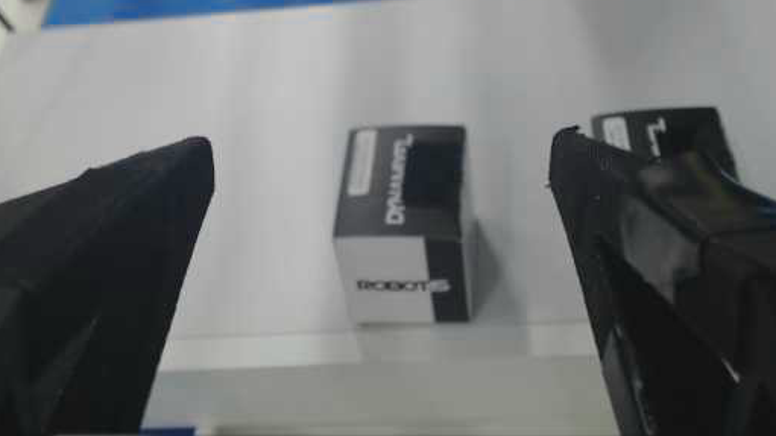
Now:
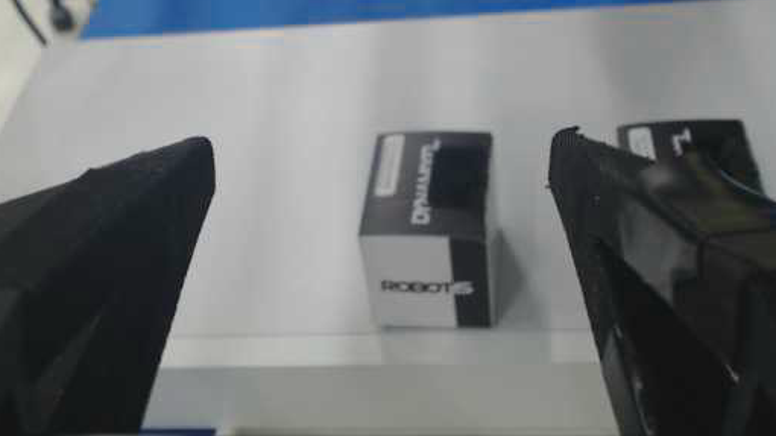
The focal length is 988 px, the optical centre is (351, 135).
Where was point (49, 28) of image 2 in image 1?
[14, 2]
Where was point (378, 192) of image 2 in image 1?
[352, 191]
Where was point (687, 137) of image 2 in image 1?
[662, 126]
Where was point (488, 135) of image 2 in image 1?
[462, 129]
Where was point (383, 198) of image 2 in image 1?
[357, 197]
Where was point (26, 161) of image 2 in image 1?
out of view
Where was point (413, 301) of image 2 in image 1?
[390, 299]
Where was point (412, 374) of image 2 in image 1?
[391, 372]
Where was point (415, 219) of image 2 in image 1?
[389, 219]
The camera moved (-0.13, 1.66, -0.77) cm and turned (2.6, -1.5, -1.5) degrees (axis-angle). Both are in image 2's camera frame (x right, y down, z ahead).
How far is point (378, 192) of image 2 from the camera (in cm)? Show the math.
In image 1: (352, 191)
Lens distortion: small
Without the rotation = (352, 191) rotated by (-2.6, 1.5, 1.5) degrees = (376, 236)
Parallax in y = 236 - 192 = 44 px
Pixels from centre = 236 - 135 = 101 px
Depth = (focal length * move down - pixels from centre * move ahead) / parallax = (988 * 1.66 - 101 * (-0.77)) / 44 = (1640.08 - (-77.77)) / 44 = 1717.85 / 44 = 39.0 cm
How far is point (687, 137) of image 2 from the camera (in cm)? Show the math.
In image 1: (662, 126)
Lens distortion: small
Without the rotation = (662, 126) rotated by (-2.6, 1.5, 1.5) degrees = (690, 180)
Parallax in y = 180 - 137 = 43 px
Pixels from centre = 180 - 135 = 45 px
Depth = (focal length * move down - pixels from centre * move ahead) / parallax = (988 * 1.66 - 45 * (-0.77)) / 43 = (1640.08 - (-34.65)) / 43 = 1674.73 / 43 = 38.9 cm
